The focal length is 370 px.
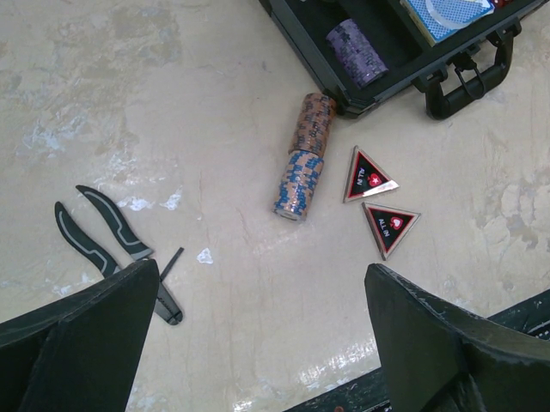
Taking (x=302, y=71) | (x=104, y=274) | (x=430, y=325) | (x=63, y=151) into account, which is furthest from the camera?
(x=302, y=71)

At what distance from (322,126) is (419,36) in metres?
0.15

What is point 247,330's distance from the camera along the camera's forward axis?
39.3 cm

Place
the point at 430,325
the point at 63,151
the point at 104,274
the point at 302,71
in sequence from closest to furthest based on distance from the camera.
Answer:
1. the point at 430,325
2. the point at 104,274
3. the point at 63,151
4. the point at 302,71

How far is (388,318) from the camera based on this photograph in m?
0.12

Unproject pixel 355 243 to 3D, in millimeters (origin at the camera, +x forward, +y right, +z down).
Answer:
(421, 92, 43)

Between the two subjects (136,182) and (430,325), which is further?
(136,182)

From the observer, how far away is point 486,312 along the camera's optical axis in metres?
0.43

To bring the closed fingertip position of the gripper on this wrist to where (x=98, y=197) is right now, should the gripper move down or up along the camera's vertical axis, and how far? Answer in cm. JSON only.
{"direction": "up", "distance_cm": 3.4}

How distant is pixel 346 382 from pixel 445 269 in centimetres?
17.2

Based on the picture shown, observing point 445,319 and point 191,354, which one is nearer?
point 445,319

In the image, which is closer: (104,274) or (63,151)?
(104,274)

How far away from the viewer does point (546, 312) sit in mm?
434

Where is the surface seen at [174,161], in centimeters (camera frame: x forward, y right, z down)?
(41.3, -11.2, -4.9)

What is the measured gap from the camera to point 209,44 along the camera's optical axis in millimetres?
441

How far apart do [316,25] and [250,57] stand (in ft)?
0.29

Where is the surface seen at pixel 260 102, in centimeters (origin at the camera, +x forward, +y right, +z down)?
(43.6, -1.7, -12.1)

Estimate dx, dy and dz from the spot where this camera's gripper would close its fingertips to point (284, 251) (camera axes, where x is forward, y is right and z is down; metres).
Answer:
(0.262, 0.016, 0.026)

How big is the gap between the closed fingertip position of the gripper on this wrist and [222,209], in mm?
269

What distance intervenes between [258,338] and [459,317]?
33.0 centimetres

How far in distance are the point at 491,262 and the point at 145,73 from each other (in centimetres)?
46.2

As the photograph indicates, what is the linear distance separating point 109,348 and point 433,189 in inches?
16.48

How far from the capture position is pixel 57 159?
1.309 feet

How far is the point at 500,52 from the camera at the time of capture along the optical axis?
45.2 centimetres

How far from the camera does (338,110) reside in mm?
422

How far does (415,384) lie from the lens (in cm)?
9.4

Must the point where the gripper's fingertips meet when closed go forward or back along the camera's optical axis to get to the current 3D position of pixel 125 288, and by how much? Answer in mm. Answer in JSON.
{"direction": "back", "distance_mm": 33}
